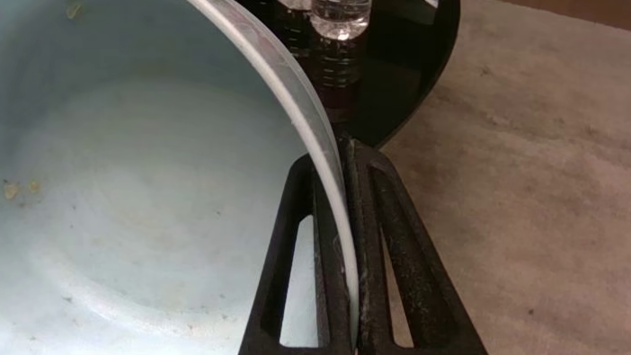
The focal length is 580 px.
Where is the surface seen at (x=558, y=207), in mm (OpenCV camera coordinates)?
(437, 54, 1058)

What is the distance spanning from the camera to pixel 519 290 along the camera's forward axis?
3.078 feet

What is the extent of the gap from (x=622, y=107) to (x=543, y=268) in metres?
0.499

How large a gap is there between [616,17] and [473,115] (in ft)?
1.916

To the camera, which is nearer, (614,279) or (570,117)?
(614,279)

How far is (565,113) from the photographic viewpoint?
4.060 feet

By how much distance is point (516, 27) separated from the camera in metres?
1.454

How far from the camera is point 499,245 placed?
99.9 centimetres

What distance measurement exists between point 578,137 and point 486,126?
0.598 feet

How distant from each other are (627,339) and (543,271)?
0.505 feet

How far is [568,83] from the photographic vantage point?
4.282ft

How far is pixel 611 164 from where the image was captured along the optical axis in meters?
1.138

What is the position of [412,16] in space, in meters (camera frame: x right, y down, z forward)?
(0.112, -0.189, 0.689)

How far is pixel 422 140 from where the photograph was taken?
1.167 meters

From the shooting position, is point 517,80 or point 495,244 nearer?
point 495,244

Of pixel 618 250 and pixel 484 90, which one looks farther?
pixel 484 90

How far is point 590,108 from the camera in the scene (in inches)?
49.15

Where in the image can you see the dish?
(48,203)
